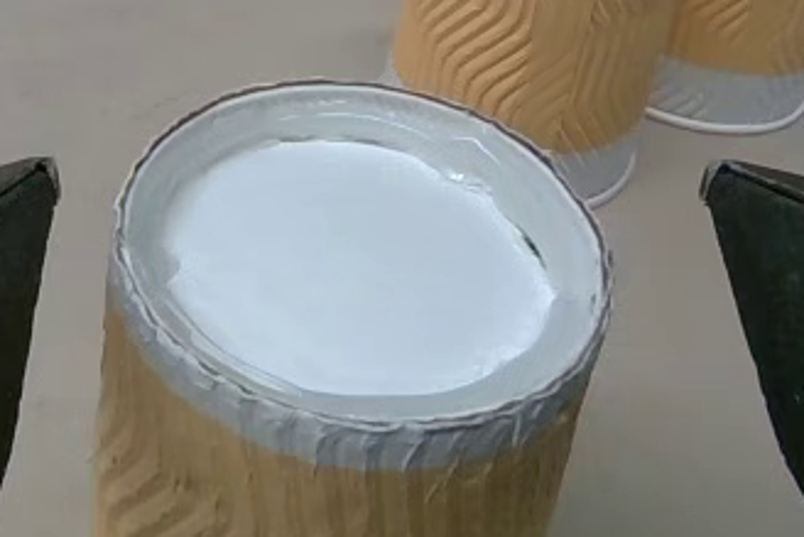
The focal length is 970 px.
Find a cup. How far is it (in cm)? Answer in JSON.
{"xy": [346, 400], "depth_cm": 9.5}
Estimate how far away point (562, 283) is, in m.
0.108
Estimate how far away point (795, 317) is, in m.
0.086
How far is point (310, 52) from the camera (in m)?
0.280
